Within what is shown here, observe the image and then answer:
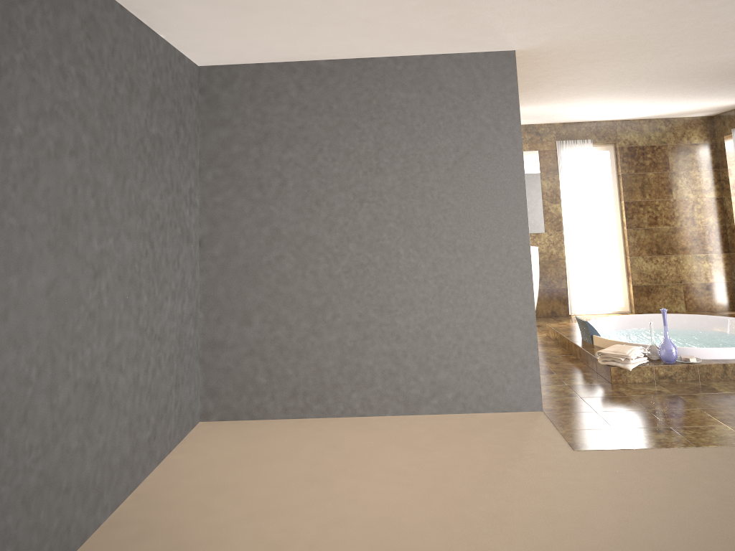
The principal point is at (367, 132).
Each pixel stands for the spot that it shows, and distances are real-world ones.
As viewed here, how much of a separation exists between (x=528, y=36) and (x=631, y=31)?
69 cm

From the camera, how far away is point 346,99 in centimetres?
451

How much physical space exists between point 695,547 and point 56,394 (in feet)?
8.53

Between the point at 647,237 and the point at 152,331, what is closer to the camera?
the point at 152,331

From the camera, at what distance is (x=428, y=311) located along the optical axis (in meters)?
4.29

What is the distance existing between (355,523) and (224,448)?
1282 millimetres

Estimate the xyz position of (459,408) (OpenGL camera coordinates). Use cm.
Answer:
(62, -186, -419)

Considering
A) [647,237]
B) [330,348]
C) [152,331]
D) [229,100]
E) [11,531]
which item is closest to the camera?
[11,531]

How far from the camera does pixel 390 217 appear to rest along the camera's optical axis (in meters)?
4.39

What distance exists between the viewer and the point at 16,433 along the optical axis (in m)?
2.22

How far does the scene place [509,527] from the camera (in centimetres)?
264

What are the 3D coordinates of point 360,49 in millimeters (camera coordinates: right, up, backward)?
(-48, 581, -4340)

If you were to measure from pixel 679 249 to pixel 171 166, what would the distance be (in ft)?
22.2

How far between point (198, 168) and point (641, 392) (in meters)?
3.59

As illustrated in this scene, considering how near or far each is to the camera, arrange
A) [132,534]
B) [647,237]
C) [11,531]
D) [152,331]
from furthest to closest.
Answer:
[647,237] → [152,331] → [132,534] → [11,531]

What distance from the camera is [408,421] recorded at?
13.4ft

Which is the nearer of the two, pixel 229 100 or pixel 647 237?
pixel 229 100

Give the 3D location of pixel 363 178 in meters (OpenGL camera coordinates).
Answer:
(-0.03, -0.32, -4.43)

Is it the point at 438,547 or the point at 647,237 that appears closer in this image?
the point at 438,547

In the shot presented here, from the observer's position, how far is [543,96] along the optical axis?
6347 millimetres

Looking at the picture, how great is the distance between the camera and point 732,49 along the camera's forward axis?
4766mm

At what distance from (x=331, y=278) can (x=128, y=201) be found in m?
1.62

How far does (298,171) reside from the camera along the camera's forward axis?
175 inches
